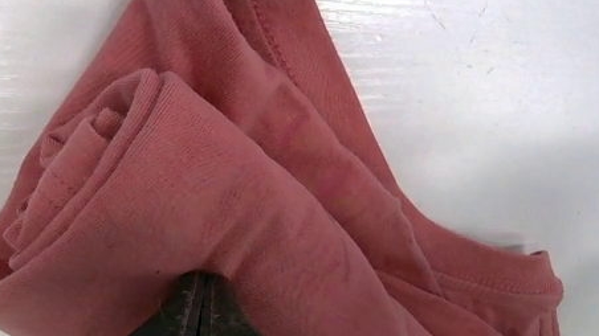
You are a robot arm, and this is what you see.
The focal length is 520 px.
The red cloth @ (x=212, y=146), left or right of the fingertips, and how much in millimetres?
2 millimetres right
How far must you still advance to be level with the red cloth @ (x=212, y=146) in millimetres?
21 millimetres
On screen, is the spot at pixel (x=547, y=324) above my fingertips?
no
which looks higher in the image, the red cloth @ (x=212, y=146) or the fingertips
the red cloth @ (x=212, y=146)
